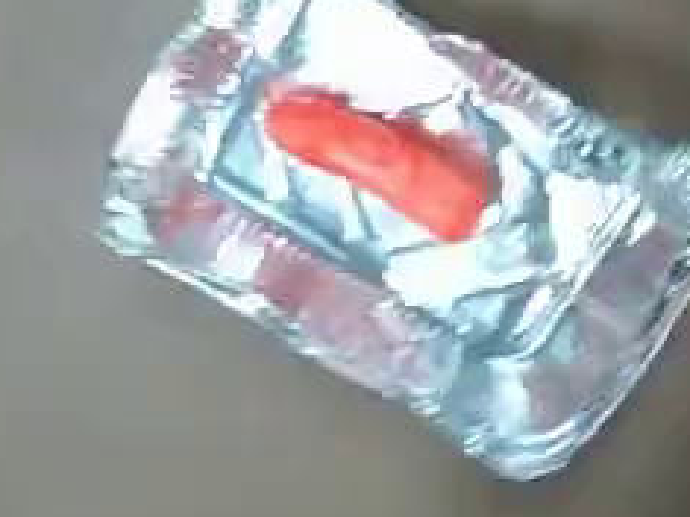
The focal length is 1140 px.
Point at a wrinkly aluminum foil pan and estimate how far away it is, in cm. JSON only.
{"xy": [421, 221], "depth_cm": 46.2}
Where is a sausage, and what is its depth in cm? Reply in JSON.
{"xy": [380, 157], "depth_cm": 45.3}
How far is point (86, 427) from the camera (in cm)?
51.4
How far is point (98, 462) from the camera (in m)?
0.52
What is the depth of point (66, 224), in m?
0.49
